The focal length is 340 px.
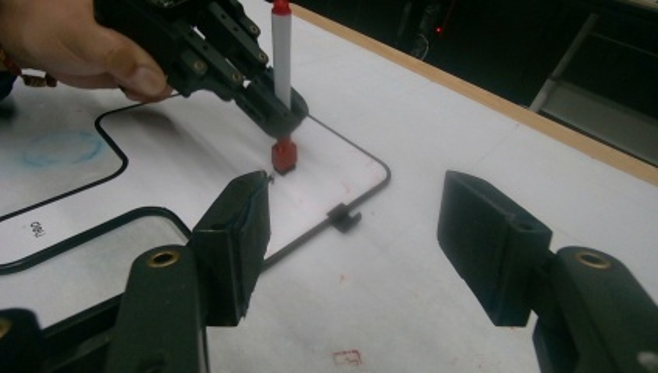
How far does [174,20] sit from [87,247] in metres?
0.140

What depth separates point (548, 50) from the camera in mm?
1422

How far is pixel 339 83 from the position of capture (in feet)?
1.309

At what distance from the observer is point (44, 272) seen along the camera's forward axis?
17.7 centimetres

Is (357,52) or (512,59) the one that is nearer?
(357,52)

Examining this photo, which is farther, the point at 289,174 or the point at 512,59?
the point at 512,59

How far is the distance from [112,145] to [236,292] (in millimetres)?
238

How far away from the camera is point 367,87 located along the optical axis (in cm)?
40.0

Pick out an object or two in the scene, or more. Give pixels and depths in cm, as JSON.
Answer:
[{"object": "board", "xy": [334, 167], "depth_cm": 27.6}, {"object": "marker", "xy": [281, 61], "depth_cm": 19.3}, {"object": "small black clip", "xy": [345, 218], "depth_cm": 23.3}]

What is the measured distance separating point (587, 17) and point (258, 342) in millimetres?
1675

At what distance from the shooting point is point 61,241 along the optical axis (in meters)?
0.188

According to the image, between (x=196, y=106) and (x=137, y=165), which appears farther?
(x=196, y=106)

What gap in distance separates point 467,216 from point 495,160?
269 millimetres

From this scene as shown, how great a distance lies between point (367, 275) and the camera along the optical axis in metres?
0.207

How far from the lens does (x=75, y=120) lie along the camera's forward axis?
0.275 meters

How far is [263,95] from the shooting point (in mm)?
209

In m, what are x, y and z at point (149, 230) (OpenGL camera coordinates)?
(-0.109, -0.027, -0.206)

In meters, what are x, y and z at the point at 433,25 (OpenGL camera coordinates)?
(0.599, 0.912, -1.908)
